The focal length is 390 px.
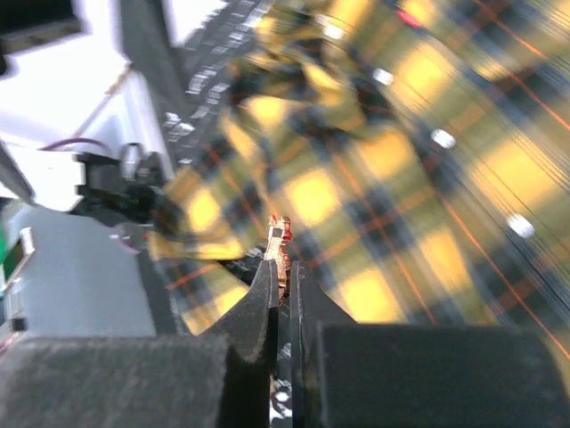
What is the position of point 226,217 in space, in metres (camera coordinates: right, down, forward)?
(-0.080, 0.004, 0.537)

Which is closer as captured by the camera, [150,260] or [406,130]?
[406,130]

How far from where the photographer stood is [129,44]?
0.229 metres

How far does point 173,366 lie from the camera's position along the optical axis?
32 millimetres

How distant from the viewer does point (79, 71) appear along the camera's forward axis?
0.728 metres

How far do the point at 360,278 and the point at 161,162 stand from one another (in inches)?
15.96

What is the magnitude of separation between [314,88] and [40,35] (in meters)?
0.279

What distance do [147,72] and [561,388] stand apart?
0.248 metres

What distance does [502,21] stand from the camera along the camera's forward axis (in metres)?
0.329

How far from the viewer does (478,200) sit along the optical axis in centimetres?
31.6

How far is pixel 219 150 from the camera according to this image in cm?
56.0

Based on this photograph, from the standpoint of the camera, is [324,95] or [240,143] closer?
[324,95]

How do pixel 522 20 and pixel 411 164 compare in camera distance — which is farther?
pixel 411 164

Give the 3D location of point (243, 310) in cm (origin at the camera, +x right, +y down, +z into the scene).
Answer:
(-1.0, 2.3, 9.4)

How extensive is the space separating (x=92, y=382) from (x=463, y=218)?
0.338 meters

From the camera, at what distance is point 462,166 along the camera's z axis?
1.079 ft

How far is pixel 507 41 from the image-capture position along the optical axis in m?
0.324
